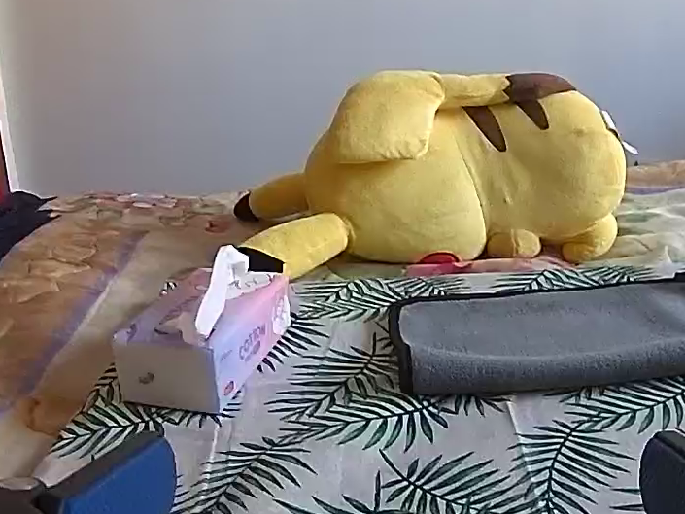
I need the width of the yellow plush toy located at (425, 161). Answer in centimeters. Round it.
~21 cm
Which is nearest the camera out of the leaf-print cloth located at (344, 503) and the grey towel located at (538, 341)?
the leaf-print cloth
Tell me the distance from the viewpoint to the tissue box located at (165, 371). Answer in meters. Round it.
~0.49 m
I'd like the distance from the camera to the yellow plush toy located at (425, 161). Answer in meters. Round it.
~0.80 m
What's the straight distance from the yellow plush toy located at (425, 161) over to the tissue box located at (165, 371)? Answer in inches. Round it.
~16 in
